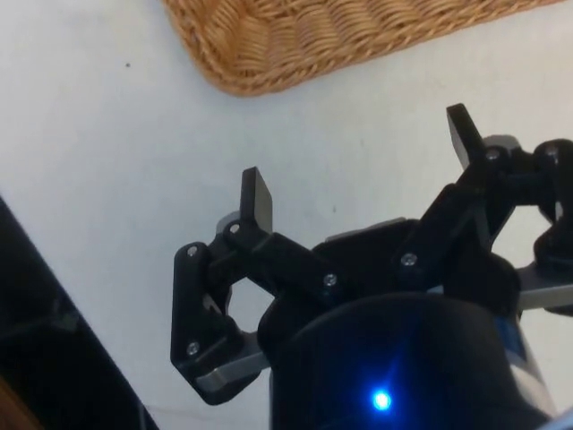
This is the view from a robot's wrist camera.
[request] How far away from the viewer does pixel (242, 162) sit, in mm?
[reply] ~455 mm.
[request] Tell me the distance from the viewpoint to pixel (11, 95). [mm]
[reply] ~434 mm.
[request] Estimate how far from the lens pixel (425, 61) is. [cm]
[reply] ~39.5 cm.
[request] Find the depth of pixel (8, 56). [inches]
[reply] ~16.3 in.
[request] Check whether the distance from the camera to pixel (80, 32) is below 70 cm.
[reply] Yep.
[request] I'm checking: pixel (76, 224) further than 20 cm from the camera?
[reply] Yep.
